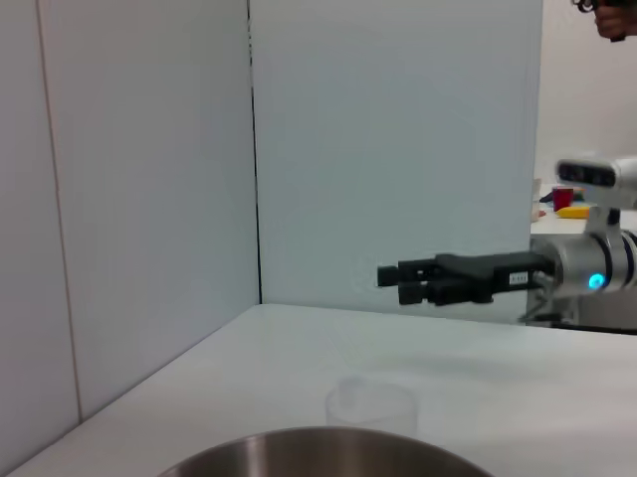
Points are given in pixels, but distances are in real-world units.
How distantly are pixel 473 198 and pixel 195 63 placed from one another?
1.349 ft

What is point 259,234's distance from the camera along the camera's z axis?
0.966 m

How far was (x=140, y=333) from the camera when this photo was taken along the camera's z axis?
68.6cm

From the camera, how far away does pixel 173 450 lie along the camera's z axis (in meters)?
0.546

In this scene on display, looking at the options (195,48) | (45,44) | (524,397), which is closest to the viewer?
(45,44)

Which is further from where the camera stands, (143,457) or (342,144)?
(342,144)

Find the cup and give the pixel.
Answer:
(370,405)

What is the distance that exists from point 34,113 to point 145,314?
0.260 meters

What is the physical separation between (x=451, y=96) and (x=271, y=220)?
0.328 m

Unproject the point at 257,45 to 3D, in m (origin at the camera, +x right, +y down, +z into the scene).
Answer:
(-0.081, -0.292, 0.905)

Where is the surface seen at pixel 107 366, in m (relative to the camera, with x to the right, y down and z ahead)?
(-0.212, 0.131, 0.636)

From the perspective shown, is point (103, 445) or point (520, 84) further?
point (520, 84)

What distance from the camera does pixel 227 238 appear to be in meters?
0.870

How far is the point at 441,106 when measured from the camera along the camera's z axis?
83.2 cm

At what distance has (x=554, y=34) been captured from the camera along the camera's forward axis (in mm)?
2387

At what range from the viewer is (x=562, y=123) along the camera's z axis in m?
2.437

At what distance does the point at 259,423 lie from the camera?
23.10 inches

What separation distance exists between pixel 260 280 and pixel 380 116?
0.325 metres
